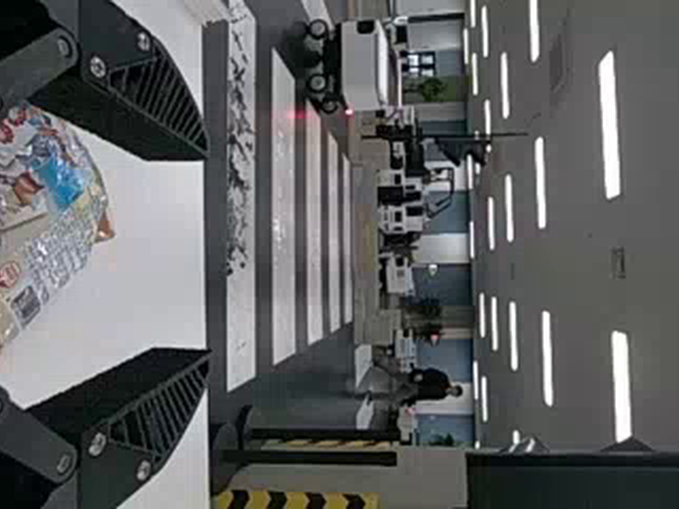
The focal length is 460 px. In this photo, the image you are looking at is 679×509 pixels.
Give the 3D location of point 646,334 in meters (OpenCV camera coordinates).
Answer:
(2.301, 0.599, 3.298)

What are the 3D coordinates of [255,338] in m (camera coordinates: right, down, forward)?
(-0.512, 0.516, 2.880)

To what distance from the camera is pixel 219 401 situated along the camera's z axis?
2362 millimetres

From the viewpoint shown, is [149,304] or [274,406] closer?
[149,304]

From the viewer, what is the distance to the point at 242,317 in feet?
8.819

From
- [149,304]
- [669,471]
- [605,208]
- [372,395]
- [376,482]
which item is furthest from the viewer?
[372,395]

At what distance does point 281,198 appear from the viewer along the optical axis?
341.5 cm

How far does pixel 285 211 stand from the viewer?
3.525 m

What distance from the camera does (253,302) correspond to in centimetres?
283.9

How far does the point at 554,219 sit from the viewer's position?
559.4 cm

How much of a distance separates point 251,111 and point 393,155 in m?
6.488

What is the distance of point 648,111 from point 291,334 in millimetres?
3136

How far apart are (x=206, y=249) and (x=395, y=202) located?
726.2cm

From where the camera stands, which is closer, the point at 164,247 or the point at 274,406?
the point at 164,247

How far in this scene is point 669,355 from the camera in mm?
2969

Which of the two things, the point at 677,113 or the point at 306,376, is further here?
the point at 306,376

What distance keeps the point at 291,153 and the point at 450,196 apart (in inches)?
314.78

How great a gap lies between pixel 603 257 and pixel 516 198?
3.855m

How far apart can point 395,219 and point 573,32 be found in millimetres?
4971

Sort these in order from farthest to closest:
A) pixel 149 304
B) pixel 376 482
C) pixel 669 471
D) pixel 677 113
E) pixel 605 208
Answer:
pixel 605 208 > pixel 677 113 > pixel 376 482 > pixel 669 471 > pixel 149 304

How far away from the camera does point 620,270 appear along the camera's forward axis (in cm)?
370.0

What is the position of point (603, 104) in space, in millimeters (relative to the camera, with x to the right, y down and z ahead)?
(2324, -1320, 3885)

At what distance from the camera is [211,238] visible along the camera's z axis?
231.2 centimetres
